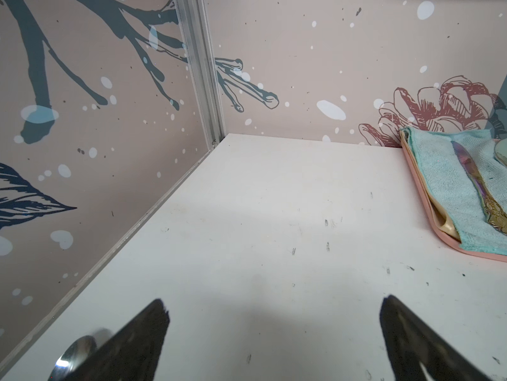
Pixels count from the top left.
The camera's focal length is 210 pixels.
Question: The pink tray @ x=454, y=245 — left of the gripper or not?
Answer: No.

Question: If the hand keeps moving straight where it points, how far until the fingertips are level with the pink tray @ x=454, y=245 (centimetres)? Roughly is fine. Leave out the unit.
Answer: 11

